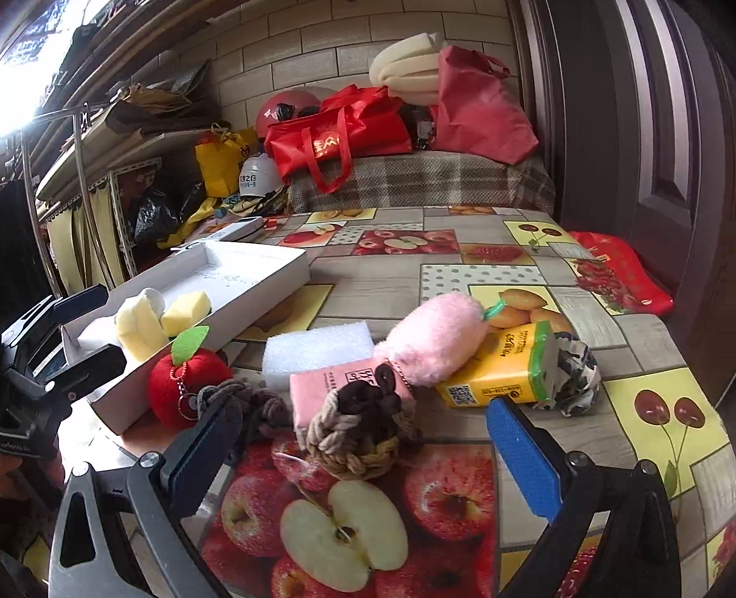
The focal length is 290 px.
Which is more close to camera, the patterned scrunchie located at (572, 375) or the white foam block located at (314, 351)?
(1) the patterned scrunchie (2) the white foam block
1
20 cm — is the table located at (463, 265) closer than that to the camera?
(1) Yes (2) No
2
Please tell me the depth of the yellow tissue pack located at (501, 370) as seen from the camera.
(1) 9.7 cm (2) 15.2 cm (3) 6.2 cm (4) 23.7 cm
2
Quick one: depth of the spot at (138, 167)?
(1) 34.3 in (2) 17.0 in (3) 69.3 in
1
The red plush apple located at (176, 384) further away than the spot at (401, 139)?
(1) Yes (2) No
2
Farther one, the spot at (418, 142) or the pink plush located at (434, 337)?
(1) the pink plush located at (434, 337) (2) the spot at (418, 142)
2
